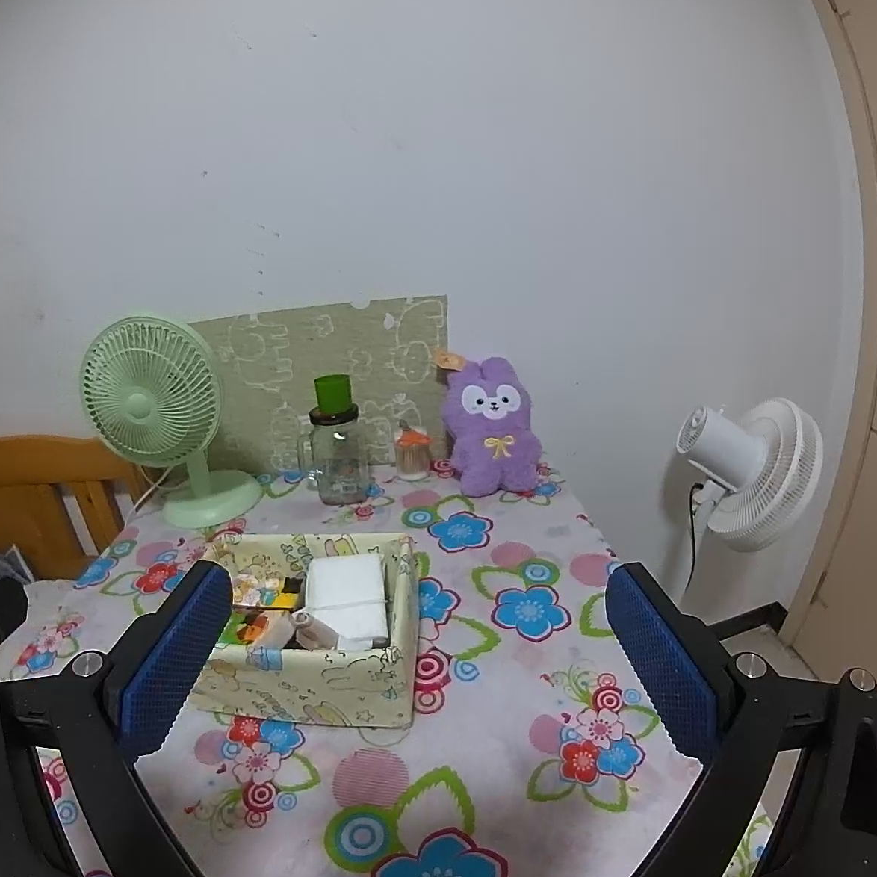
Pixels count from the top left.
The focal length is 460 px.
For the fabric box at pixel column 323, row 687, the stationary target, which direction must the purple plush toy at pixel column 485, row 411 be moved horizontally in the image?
left

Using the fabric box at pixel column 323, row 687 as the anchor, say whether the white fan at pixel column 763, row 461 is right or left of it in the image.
right

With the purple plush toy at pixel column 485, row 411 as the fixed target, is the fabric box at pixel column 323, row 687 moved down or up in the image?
up

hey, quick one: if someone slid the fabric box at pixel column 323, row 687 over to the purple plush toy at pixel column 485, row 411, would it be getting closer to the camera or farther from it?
farther

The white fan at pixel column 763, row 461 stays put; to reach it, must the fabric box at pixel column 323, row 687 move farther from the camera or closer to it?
farther

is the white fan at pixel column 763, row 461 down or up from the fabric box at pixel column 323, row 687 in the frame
up

